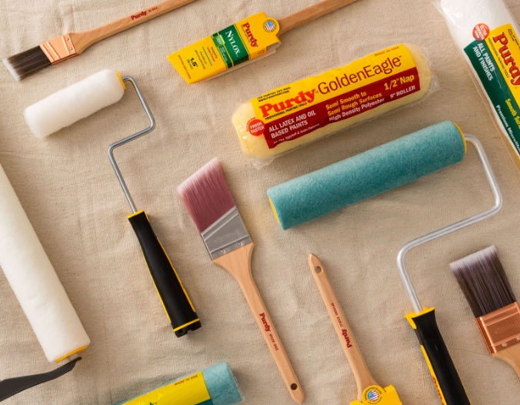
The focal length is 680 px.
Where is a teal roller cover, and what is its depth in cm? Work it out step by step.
Location: (367, 175)
Edge pixels: (275, 210), (462, 138)
Span in the image = sqrt((462 - 275)**2 + (210 - 138)**2) = 200 px
True span ~ 22.6 cm
Depth = focal length * true span / span in the image = 680 * 22.6 / 200 = 76.8 cm
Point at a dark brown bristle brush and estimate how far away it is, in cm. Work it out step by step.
Location: (491, 303)
Edge pixels: (473, 254), (519, 376)
Span in the image = sqrt((519 - 473)**2 + (376 - 254)**2) = 130 px
True span ~ 14.9 cm
Depth = focal length * true span / span in the image = 680 * 14.9 / 130 = 77.9 cm
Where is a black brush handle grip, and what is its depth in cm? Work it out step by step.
Location: (165, 278)
Edge pixels: (136, 213), (187, 332)
Span in the image = sqrt((187 - 136)**2 + (332 - 213)**2) = 129 px
True span ~ 14.6 cm
Depth = focal length * true span / span in the image = 680 * 14.6 / 129 = 77.0 cm
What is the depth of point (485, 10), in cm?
75.4
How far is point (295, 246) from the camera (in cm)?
79.7
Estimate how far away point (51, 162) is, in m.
0.806
